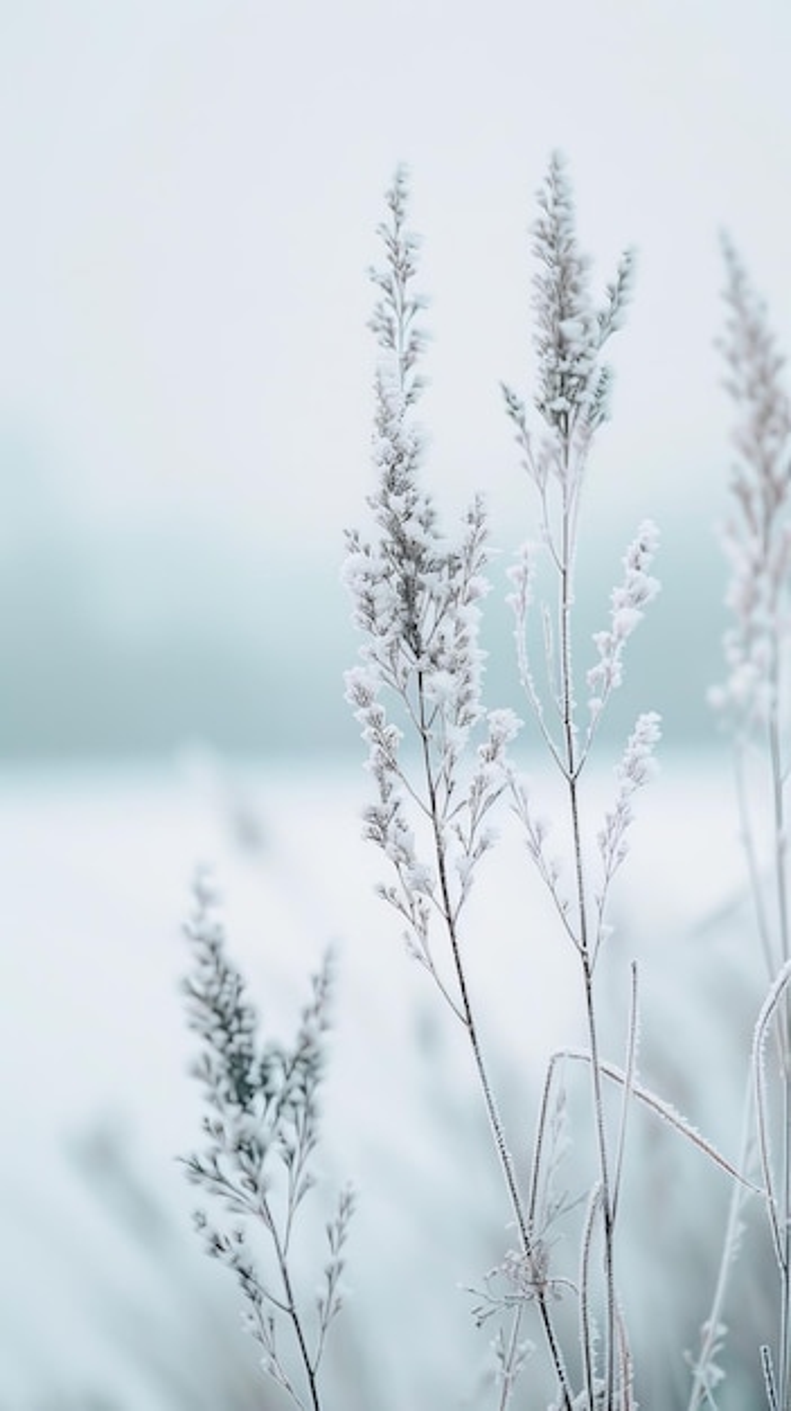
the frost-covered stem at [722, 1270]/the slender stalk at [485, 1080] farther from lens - The frost-covered stem.
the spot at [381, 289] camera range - 53.6 cm.
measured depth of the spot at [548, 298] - 50.2 cm.
